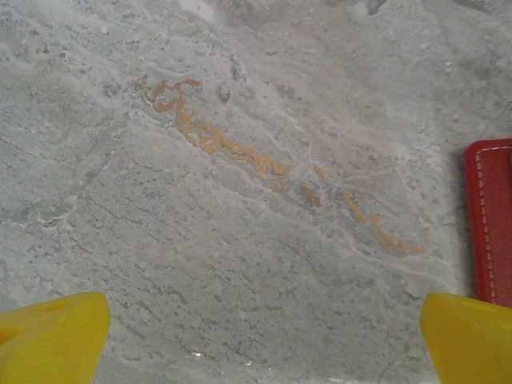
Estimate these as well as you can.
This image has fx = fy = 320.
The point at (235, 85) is 0.0 centimetres above the work surface.
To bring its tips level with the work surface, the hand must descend 2.3 centimetres.
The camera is 11.7 centimetres above the work surface.
